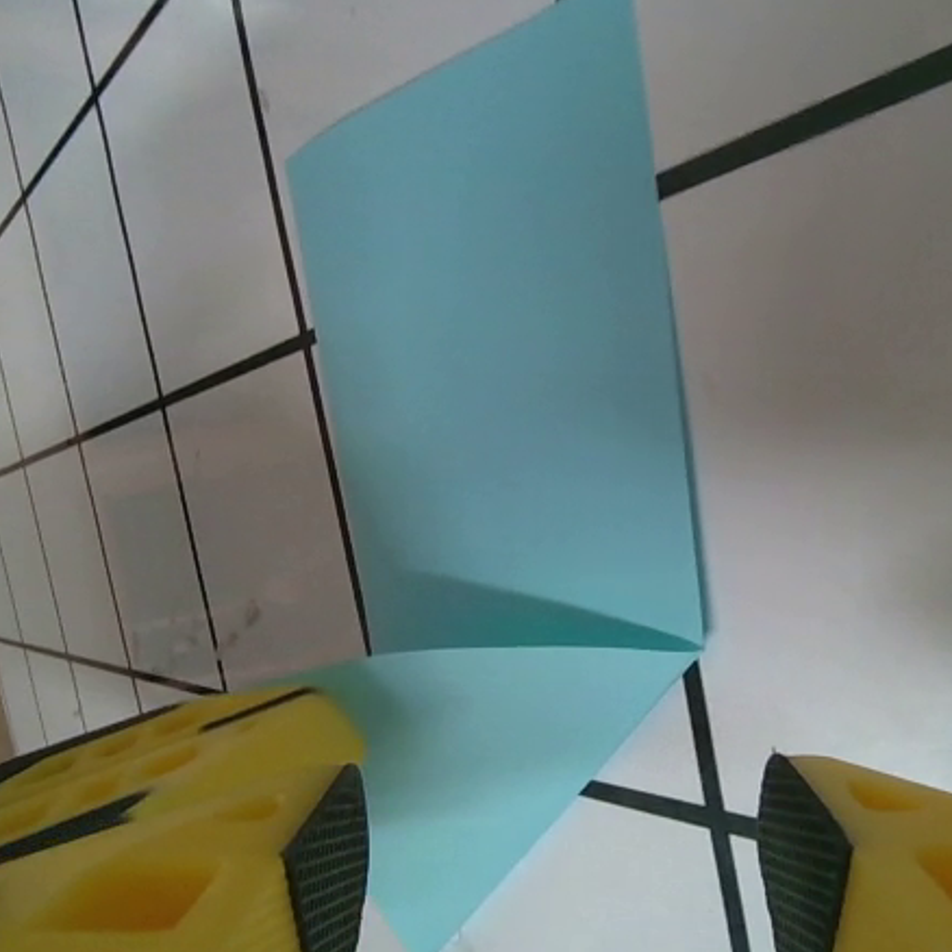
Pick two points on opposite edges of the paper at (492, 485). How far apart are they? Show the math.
Physical size: about 15.5 cm
Edge pixels: (455, 60), (524, 850)
Apparent size = sqrt((524 - 455)^2 + (850 - 60)^2) = 793 px
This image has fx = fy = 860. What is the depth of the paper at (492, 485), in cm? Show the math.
Distance from the camera = focal length * physical size / apparent size = 860 * 15.5 / 793 = 16.8 cm
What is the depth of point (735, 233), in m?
0.12
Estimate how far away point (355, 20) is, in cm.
17.0
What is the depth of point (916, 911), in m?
0.06
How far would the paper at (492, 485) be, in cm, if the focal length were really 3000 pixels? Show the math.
Distance from the camera = focal length * physical size / apparent size = 3000 * 15.5 / 793 = 58.6 cm
